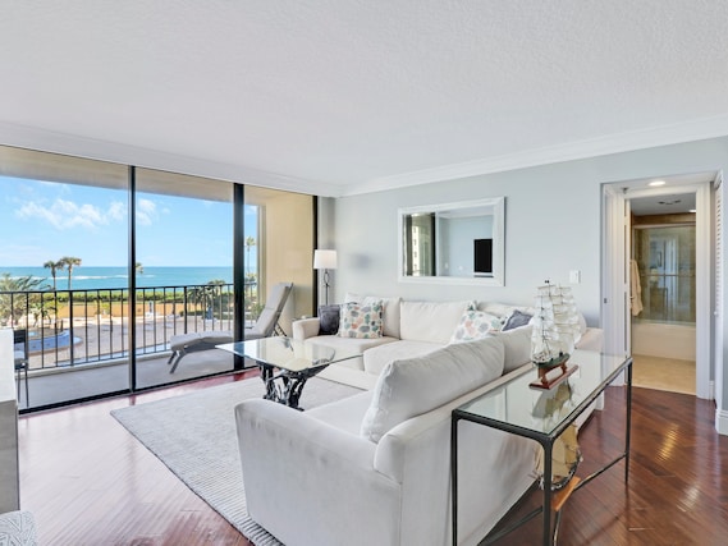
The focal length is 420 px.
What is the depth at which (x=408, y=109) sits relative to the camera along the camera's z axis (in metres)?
2.88

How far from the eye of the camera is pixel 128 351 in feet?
13.1

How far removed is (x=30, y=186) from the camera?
359 cm

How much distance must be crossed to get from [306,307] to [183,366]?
5.88 ft

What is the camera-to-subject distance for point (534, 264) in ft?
13.4

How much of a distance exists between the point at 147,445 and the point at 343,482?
6.40 feet

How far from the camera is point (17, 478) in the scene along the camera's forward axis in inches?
50.7

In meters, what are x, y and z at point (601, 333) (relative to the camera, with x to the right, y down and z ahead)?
(1.95, 0.49, 3.50)

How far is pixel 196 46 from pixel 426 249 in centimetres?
339

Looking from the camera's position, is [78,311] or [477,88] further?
[78,311]

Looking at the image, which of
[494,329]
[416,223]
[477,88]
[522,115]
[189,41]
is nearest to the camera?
[189,41]

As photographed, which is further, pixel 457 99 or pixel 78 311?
pixel 78 311

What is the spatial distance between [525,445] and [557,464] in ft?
0.63

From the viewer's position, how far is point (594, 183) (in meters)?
3.71

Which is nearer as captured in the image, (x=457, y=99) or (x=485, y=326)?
(x=457, y=99)

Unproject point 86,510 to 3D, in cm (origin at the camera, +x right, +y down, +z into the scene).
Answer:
(-141, 121, 206)

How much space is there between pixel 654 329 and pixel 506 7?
207 inches

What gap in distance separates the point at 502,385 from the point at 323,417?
35.2 inches

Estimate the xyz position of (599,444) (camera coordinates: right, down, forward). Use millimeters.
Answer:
(1604, 1172, 2911)

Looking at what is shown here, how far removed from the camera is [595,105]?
2849mm

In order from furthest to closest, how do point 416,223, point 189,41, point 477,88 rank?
1. point 416,223
2. point 477,88
3. point 189,41

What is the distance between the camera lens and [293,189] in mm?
5246

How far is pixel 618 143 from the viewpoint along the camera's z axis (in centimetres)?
354
